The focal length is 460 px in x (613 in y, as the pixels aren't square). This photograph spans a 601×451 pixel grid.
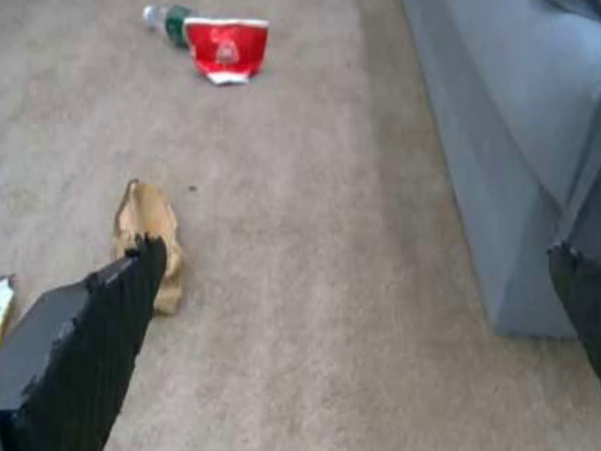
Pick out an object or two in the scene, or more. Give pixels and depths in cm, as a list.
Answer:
- green label (169,18): 105.4 cm
- crushed red-and-white carton (229,49): 96.9 cm
- blue sofa (530,100): 43.9 cm
- crumpled tan paper (144,208): 64.7 cm

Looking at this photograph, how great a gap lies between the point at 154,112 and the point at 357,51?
48.3 centimetres

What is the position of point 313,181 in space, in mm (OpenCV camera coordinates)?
(23, -55, 785)

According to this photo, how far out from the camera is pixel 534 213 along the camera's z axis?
480 mm

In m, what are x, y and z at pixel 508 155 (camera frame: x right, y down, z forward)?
(0.241, -0.060, 0.525)

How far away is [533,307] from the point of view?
1.811 ft

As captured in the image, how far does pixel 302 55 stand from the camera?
1.082m

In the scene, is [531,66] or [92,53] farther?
[92,53]

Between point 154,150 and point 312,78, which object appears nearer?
point 154,150

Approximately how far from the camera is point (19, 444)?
67 millimetres

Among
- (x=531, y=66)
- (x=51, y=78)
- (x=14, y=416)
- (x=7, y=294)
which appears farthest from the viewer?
(x=51, y=78)

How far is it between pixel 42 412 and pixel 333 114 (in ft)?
2.876

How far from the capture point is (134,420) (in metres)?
0.505

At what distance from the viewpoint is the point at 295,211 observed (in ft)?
2.406

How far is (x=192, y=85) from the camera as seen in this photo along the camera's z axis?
38.51 inches

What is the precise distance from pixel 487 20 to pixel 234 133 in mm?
473

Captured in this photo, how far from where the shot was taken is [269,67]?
1.041m

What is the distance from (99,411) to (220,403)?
1.482 ft
